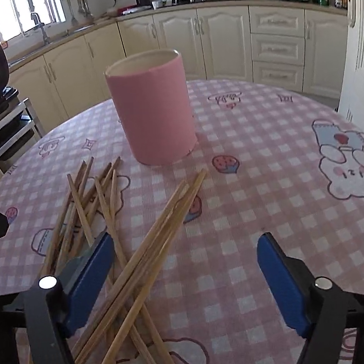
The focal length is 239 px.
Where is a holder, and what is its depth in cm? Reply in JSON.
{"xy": [154, 113], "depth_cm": 21.8}
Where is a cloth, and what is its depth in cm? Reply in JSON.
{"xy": [281, 201], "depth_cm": 19.9}
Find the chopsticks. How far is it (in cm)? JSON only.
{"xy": [127, 270], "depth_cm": 15.8}
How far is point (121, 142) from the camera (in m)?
0.310
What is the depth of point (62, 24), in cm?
181.0
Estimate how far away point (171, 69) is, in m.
0.200
